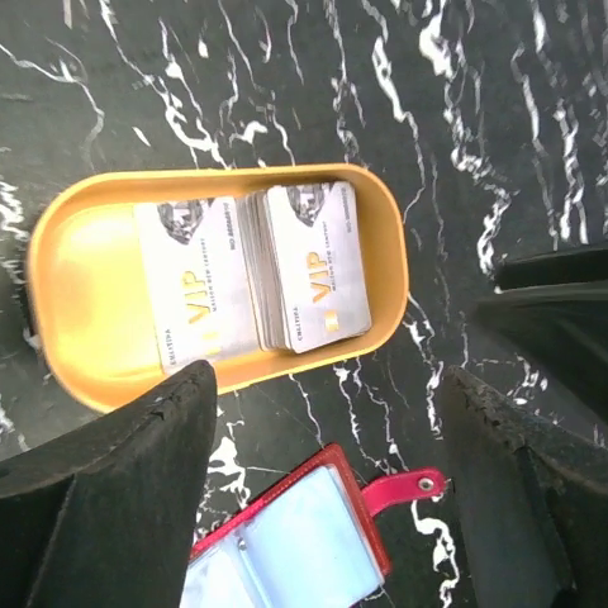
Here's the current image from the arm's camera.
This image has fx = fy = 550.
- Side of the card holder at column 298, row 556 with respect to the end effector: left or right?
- Left
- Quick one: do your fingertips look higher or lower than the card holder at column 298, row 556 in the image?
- Higher
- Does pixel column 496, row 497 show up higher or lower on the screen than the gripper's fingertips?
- Lower
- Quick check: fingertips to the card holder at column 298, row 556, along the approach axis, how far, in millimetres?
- 10 millimetres
